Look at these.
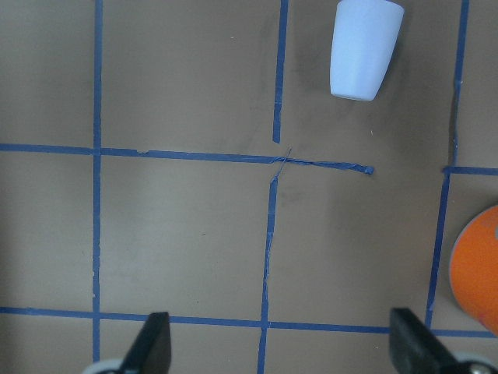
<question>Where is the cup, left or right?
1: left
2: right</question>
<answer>2</answer>
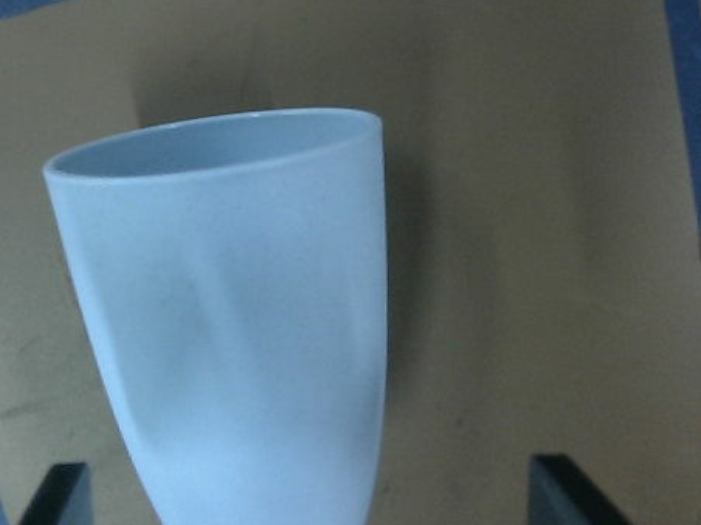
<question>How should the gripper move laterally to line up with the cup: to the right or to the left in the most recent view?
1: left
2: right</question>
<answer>1</answer>
